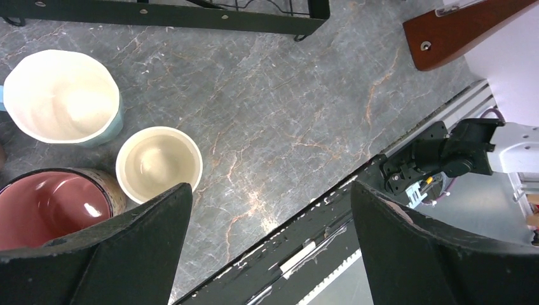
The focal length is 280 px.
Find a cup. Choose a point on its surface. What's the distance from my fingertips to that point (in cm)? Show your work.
Where the fingertips would meet: at (270, 187), depth ≈ 14.9 cm
Cup: at (159, 157), depth ≈ 36.2 cm
Ahead = object depth − fingertip depth = 36.2 − 14.9 = 21.3 cm
Right of the fingertips ≈ -14.8 cm
Down from the fingertips ≈ -1.4 cm
Total distance = √(ahead² + right² + down²) = √(21.3² + (-14.8)² + (-1.4)²) = 26.0 cm
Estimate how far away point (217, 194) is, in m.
0.393
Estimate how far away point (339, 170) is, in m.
0.479
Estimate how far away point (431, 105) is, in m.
0.581
